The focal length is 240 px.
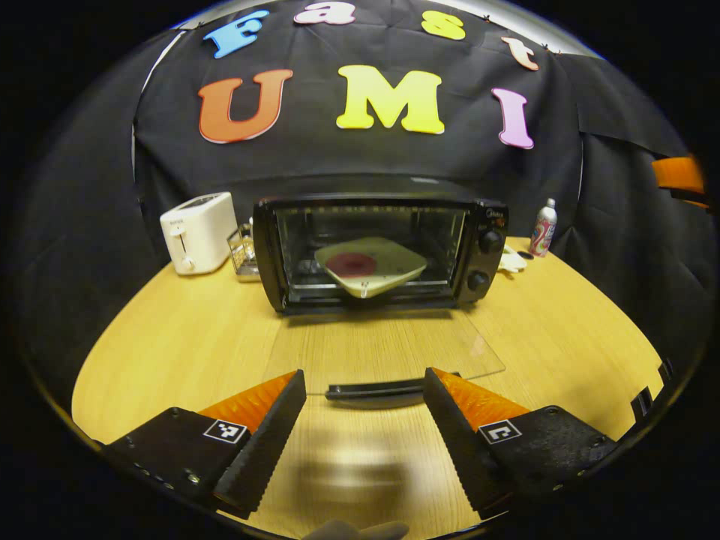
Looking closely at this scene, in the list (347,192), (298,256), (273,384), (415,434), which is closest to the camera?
(273,384)

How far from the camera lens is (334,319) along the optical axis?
0.330m

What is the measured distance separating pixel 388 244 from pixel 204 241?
0.356 m

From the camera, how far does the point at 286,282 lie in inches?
12.23

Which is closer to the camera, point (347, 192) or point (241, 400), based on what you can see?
point (241, 400)

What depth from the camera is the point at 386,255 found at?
0.366 m

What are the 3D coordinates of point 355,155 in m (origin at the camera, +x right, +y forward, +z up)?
(-0.017, 0.590, 0.356)

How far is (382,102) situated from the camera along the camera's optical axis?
1.717 feet

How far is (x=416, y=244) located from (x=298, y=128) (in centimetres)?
48.8

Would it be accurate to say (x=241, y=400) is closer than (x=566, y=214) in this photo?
Yes

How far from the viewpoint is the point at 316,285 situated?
0.340m

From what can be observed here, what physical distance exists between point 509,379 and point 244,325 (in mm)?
364

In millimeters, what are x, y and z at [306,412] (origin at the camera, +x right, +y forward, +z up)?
(-56, 199, -162)

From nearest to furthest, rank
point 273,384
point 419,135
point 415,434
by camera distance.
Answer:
point 273,384, point 415,434, point 419,135

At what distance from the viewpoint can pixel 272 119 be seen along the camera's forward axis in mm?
511

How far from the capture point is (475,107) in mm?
529

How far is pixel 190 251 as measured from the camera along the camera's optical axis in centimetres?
39.0

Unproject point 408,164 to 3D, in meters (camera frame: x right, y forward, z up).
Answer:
(0.134, 0.611, 0.341)

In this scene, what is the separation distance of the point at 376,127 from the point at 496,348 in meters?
0.656

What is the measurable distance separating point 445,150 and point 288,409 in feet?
2.467

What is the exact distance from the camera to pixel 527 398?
0.615 feet

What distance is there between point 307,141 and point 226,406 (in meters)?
0.672

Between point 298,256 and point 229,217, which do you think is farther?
point 229,217
